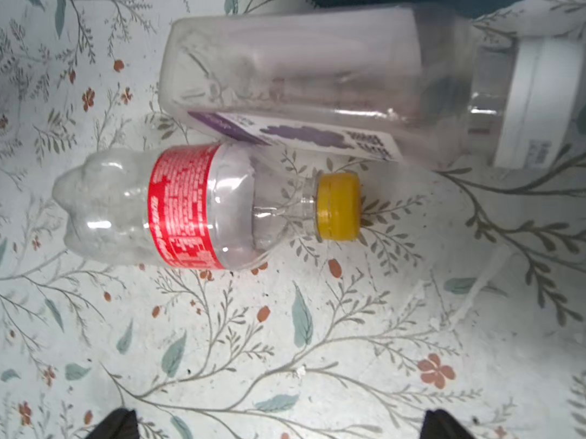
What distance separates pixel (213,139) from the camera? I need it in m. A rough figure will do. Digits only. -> 0.23
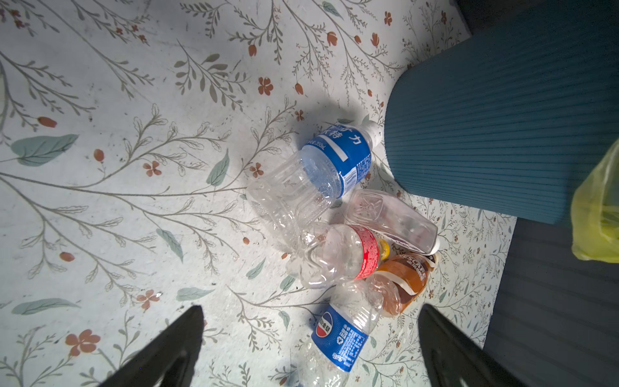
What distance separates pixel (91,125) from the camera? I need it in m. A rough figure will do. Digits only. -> 0.16
